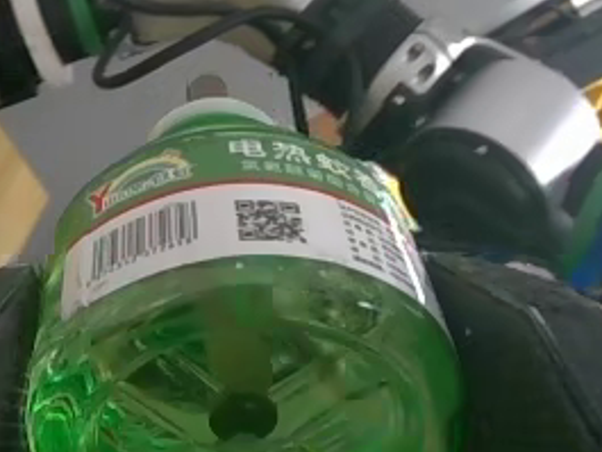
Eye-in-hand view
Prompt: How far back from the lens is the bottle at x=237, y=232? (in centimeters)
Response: 8.0

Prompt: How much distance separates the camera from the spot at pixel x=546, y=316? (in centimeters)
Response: 8.0

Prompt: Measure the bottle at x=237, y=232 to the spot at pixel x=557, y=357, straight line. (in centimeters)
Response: 2.8

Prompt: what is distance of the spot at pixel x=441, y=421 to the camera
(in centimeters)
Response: 8.9

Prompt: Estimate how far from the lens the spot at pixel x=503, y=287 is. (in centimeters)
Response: 8.8

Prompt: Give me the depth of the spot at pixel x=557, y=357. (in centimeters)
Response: 7.4

